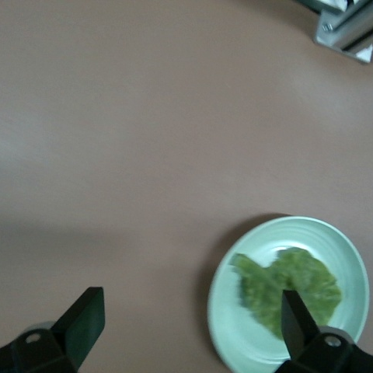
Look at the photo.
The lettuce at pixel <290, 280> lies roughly 0.21 m from the fingertips.
